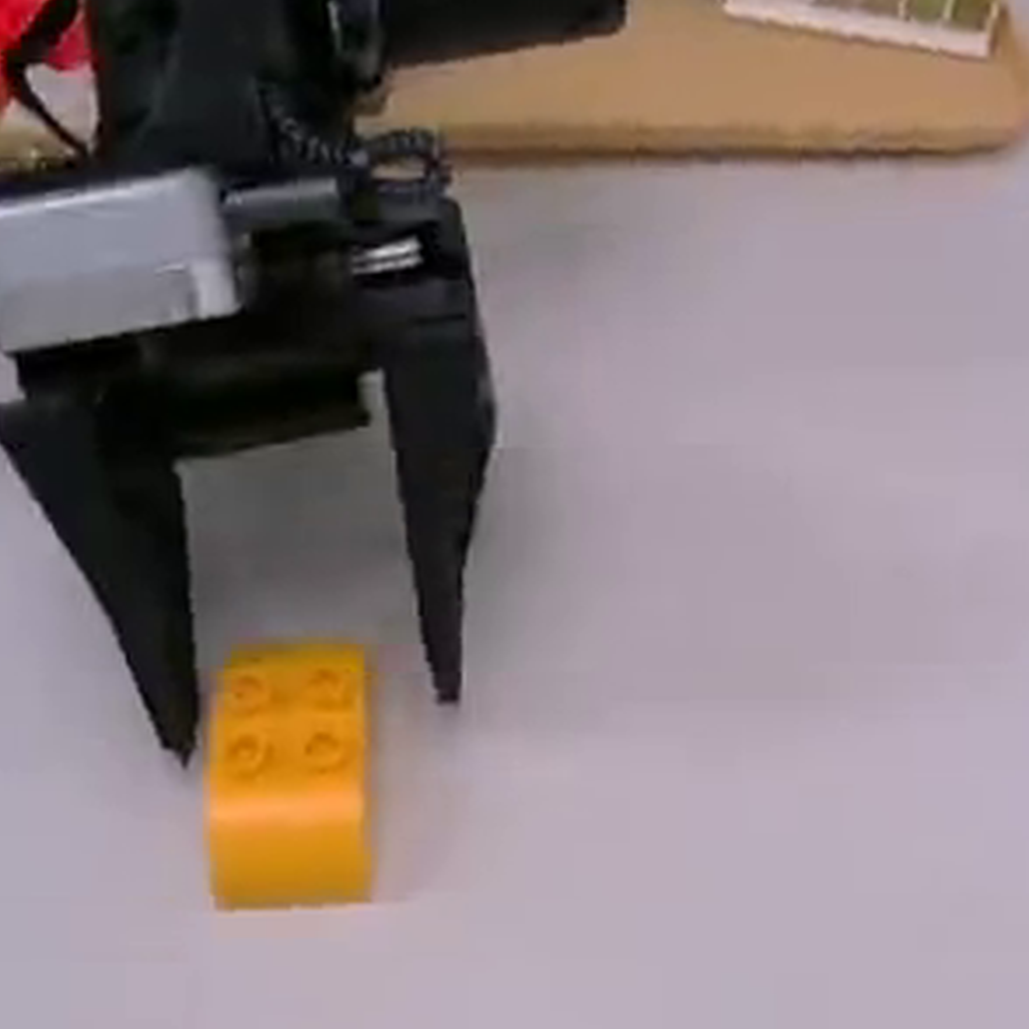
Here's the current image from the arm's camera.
**Question:** would the yellow block at [288, 736] be more than 4.7 centimeters across
1. Yes
2. No
**Answer:** 2

**Question:** Say the depth of the yellow block at [288, 736].
1. 28.5 centimeters
2. 57.1 centimeters
**Answer:** 1

**Question:** wondering how long the yellow block at [288, 736] is
1. 5.4 centimeters
2. 2.7 centimeters
**Answer:** 1

